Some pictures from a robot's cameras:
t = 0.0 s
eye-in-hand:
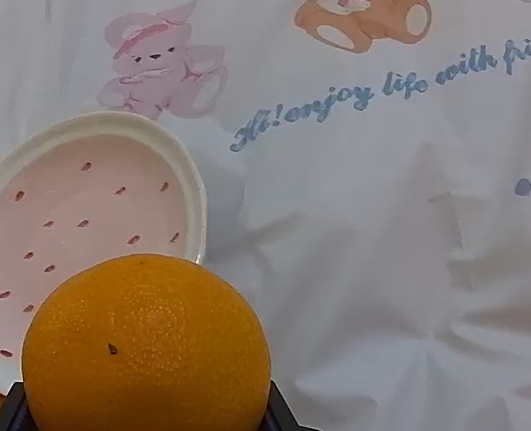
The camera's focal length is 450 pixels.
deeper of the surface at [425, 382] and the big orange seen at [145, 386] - the surface at [425, 382]
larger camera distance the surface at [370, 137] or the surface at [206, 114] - the surface at [206, 114]
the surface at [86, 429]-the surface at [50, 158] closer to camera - the surface at [86, 429]
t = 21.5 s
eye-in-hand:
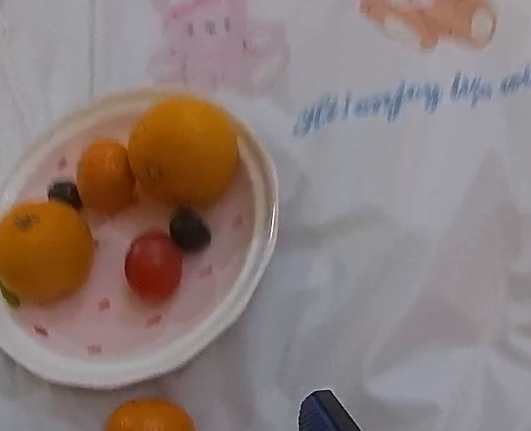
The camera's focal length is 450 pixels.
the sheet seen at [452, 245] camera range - 21 cm
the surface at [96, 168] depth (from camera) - 25 cm
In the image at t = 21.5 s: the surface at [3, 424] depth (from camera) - 21 cm
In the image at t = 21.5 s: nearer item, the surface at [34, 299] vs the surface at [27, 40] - the surface at [34, 299]
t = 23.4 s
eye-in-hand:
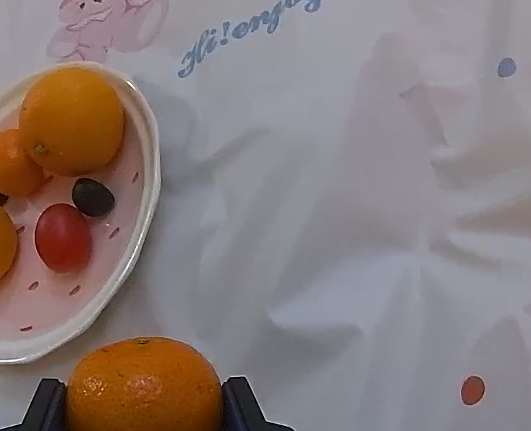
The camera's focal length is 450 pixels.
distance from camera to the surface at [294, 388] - 17 cm
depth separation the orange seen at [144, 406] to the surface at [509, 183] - 8 cm
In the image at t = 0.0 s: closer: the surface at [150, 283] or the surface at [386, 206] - the surface at [150, 283]
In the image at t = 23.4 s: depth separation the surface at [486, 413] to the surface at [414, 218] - 5 cm
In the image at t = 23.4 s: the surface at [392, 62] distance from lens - 20 cm
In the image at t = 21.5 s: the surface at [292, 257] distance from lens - 23 cm
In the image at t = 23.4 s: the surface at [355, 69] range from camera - 20 cm
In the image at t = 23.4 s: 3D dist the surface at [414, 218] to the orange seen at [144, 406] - 14 cm
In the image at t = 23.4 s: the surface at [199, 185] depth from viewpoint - 22 cm
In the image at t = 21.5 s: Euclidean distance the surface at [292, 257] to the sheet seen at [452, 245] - 9 cm
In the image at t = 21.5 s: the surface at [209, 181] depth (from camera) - 24 cm
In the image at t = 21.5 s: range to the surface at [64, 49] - 34 cm
